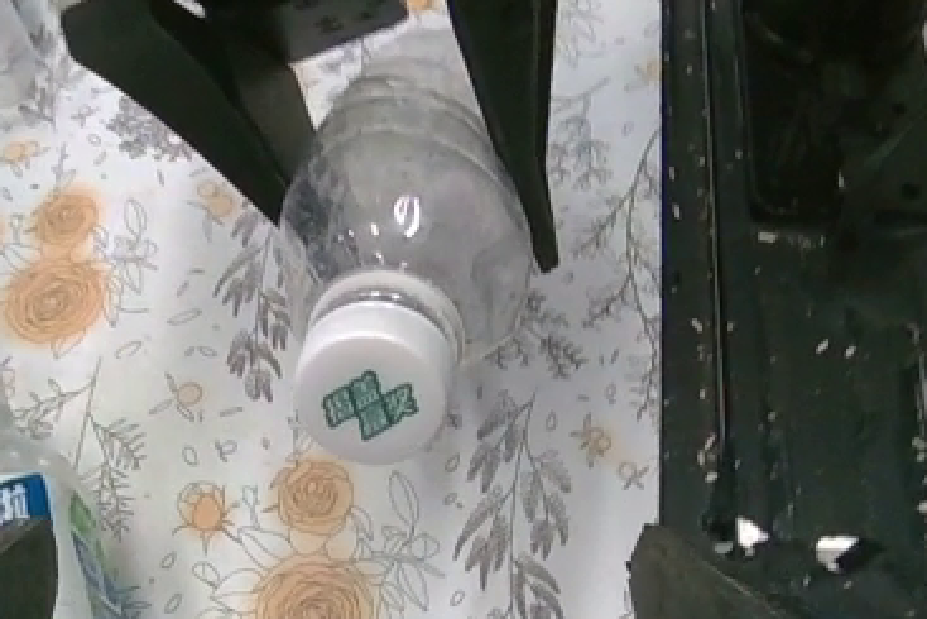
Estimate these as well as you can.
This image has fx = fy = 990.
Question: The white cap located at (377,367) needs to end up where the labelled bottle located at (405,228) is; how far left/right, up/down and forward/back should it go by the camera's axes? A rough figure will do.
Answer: Right by 6 millimetres; up by 31 millimetres; forward by 28 millimetres

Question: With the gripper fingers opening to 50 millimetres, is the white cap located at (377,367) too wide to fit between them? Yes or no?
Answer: No

